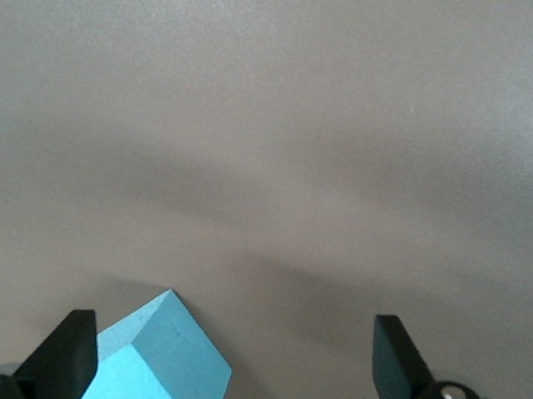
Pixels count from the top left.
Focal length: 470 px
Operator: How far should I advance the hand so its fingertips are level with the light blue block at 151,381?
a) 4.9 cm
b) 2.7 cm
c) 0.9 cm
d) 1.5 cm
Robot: a) 4.9 cm
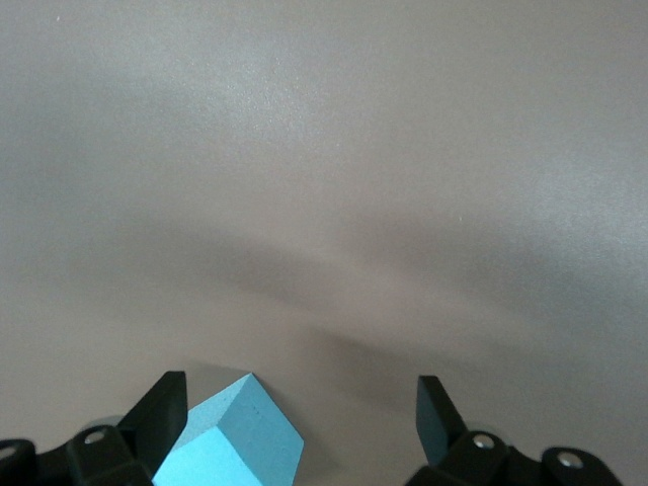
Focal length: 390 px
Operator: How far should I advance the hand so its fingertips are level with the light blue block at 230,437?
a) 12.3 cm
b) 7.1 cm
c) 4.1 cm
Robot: c) 4.1 cm
